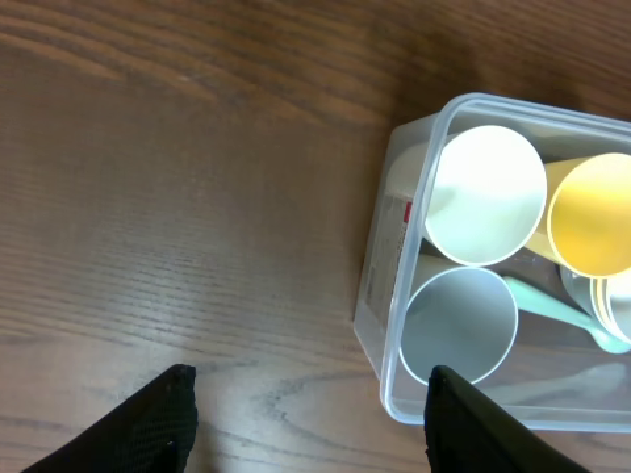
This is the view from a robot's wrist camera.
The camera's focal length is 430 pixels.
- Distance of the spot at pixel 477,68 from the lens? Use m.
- ~0.315 meters
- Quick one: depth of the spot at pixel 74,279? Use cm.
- ~28.7 centimeters
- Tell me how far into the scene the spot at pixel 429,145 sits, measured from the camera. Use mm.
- ~224 millimeters
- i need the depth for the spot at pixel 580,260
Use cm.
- ~26.9 centimeters
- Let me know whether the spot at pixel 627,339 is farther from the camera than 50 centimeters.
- nope
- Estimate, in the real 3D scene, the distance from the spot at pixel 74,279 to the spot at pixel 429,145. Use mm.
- ~245 millimeters
